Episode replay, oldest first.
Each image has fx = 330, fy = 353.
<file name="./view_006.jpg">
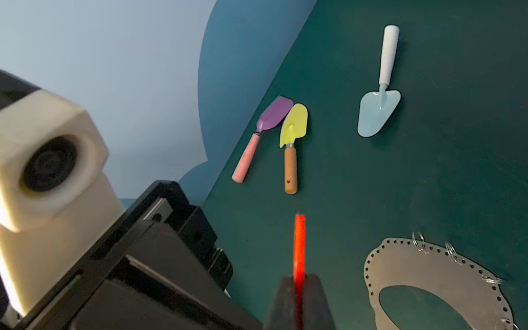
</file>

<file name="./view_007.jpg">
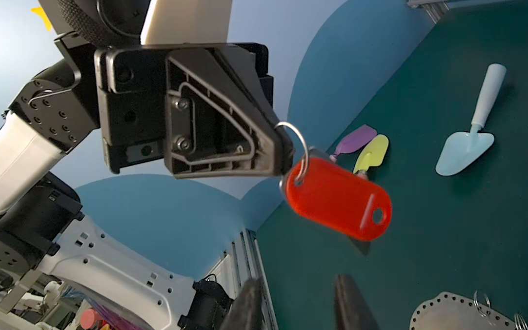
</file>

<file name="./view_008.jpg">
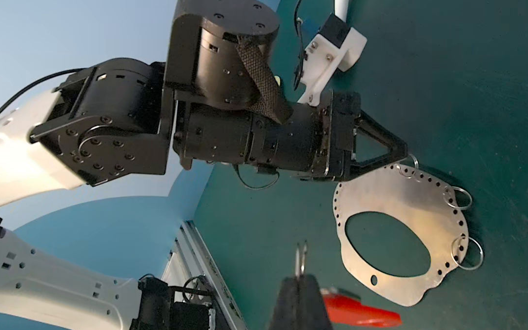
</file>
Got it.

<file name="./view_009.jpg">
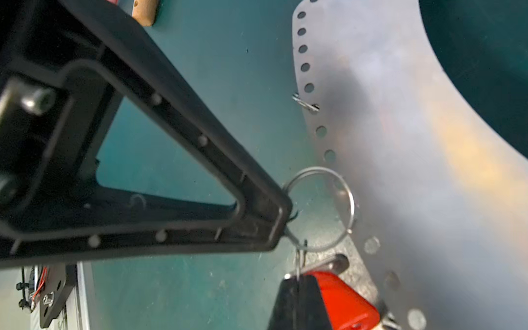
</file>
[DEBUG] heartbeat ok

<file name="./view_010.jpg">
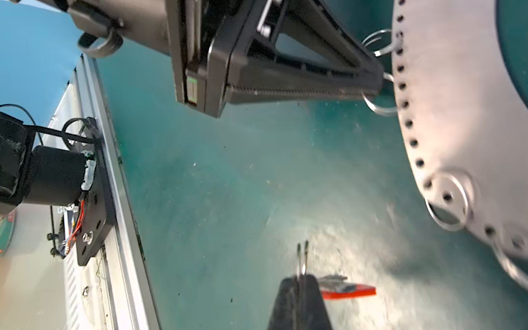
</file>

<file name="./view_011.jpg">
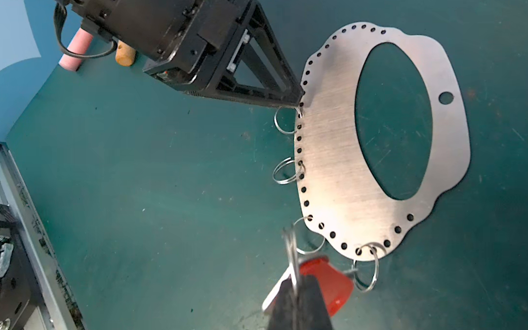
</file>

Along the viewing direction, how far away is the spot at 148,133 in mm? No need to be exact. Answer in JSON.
{"answer_mm": 374}
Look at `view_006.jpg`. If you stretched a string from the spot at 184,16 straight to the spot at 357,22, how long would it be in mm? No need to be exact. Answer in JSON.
{"answer_mm": 374}
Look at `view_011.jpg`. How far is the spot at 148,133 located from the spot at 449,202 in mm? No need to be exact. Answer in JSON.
{"answer_mm": 304}
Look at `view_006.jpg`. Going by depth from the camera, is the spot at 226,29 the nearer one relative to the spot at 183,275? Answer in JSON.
{"answer": false}
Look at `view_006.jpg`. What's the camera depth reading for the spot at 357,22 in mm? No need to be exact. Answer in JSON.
{"answer_mm": 642}
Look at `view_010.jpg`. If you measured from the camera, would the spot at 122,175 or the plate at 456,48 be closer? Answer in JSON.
{"answer": "plate at 456,48"}
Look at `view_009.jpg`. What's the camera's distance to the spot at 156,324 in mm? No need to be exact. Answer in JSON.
{"answer_mm": 257}
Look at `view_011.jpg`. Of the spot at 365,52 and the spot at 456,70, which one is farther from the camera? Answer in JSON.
{"answer": "spot at 365,52"}
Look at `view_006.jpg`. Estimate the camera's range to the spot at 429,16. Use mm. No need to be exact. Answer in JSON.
{"answer_mm": 517}
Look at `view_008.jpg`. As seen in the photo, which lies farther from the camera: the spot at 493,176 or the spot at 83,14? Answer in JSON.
{"answer": "spot at 83,14"}
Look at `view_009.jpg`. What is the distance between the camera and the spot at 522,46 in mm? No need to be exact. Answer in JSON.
{"answer_mm": 106}
